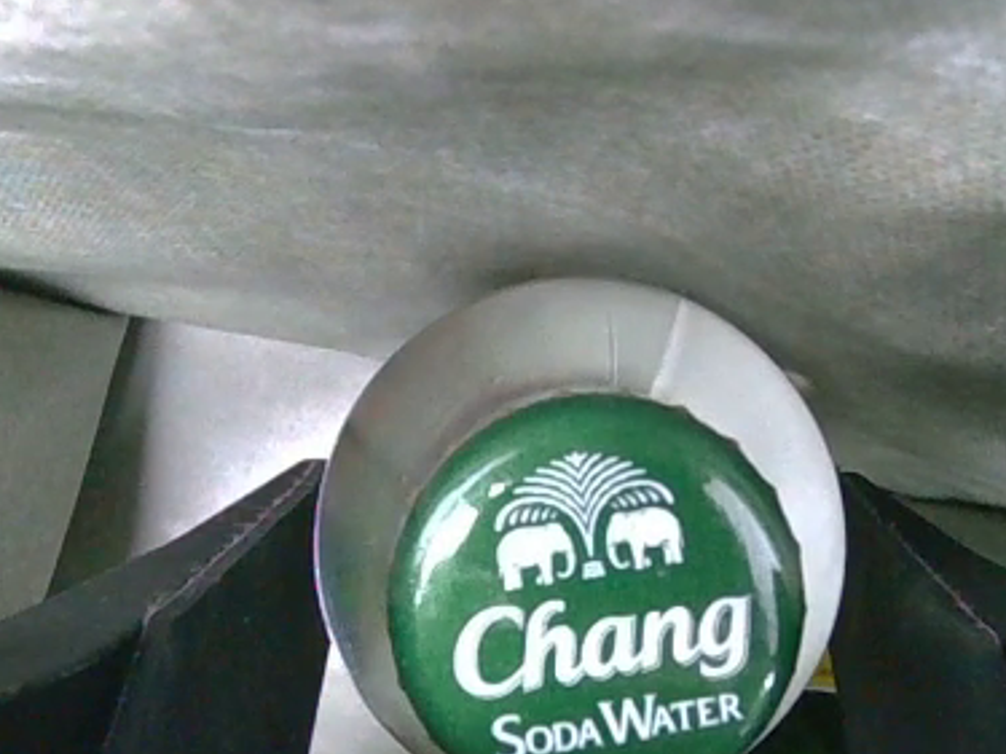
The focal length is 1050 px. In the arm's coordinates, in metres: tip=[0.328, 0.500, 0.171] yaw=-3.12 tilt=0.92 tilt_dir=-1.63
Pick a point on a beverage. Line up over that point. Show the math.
Beverage: pixel (583, 503)
Spot straight below the gripper: (582, 479)
Gap right in the picture ≈ -0.006 m
Gap up in the picture ≈ 0.002 m
Picture right, in the arm's axes = (cos(yaw), sin(yaw)) = (cos(-3.12), sin(-3.12)) = (-1.000, -0.022)
Picture up, in the arm's axes = (-sin(yaw), cos(yaw)) = (0.022, -1.000)
Move = gap right · picture right + gap up · picture up = -0.006 · (-1.000, -0.022) + 0.002 · (0.022, -1.000) = (0.006, -0.002) m
New position = tip + move = (0.328, 0.500) + (0.006, -0.002) = (0.334, 0.498) m
Distance to move = √(0.006² + (-0.002)²) = 0.006 m
Lined up already (within 0.02 m)? 0.006 < 0.02, so yes
